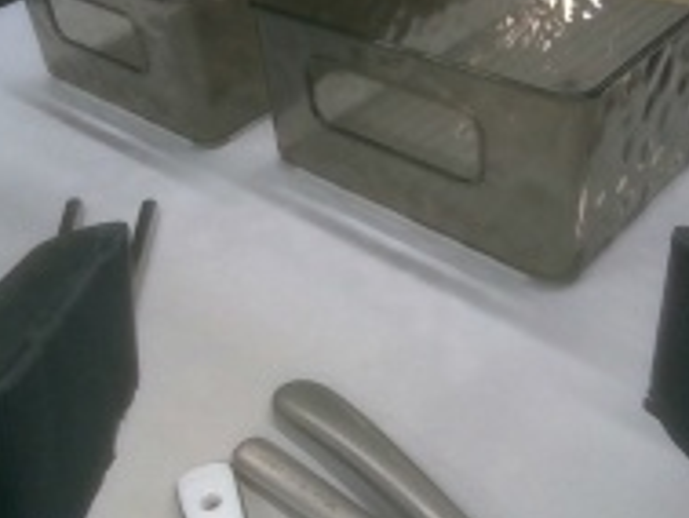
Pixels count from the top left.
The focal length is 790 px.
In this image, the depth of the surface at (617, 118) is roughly 253 millimetres.
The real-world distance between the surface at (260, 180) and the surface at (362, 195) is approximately 49 millimetres.
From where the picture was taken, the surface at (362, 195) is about 331 millimetres away.
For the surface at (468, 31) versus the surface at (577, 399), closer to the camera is the surface at (577, 399).
